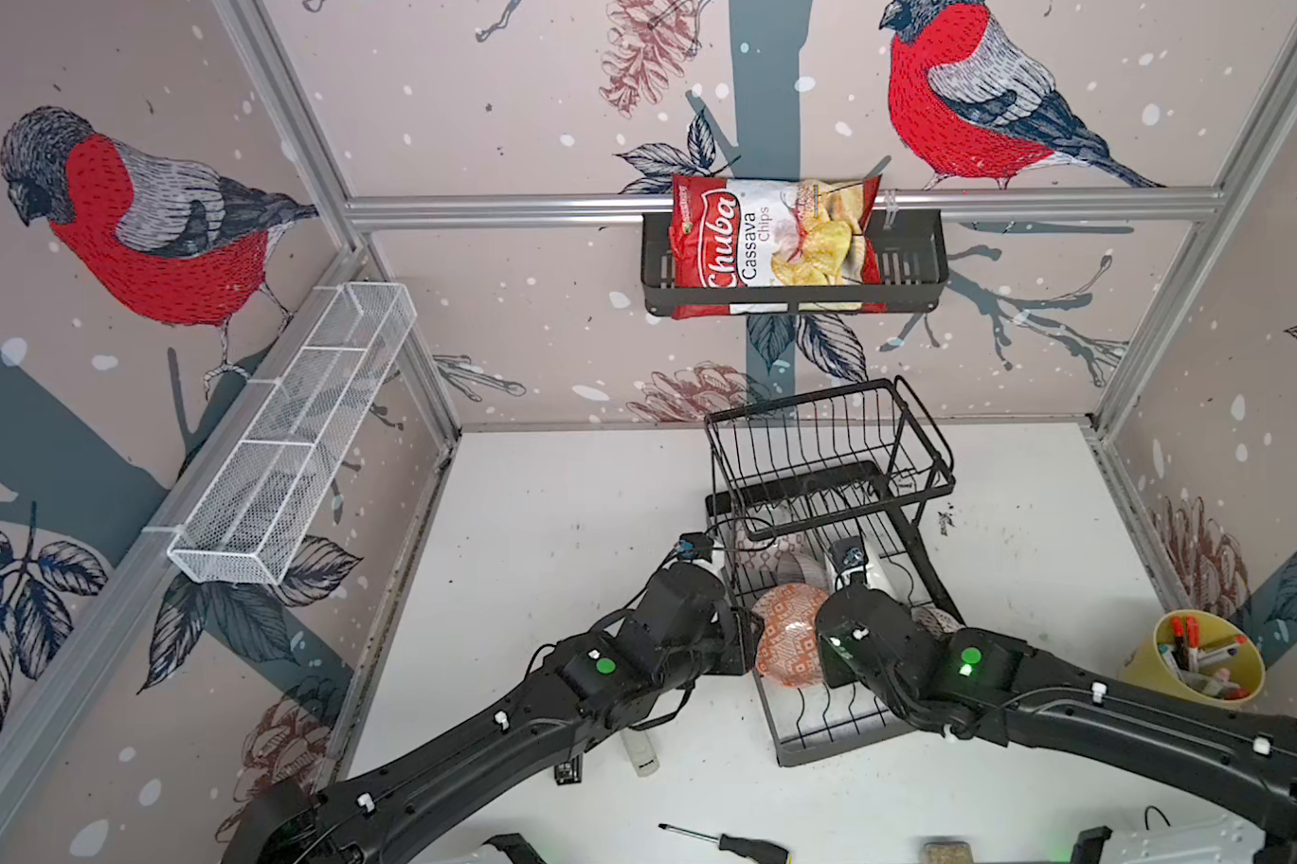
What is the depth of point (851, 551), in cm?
67.6
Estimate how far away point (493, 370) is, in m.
1.19
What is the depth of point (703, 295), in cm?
91.5
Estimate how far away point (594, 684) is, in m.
0.56
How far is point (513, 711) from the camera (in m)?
0.51
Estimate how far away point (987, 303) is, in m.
1.10
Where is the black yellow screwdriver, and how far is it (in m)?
(775, 856), 0.774 m
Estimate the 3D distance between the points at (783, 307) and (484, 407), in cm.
62.4
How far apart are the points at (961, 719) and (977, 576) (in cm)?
56.0
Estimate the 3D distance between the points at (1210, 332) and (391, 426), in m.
1.25
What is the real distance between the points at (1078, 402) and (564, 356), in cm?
91.7
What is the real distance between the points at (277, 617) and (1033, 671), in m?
0.85
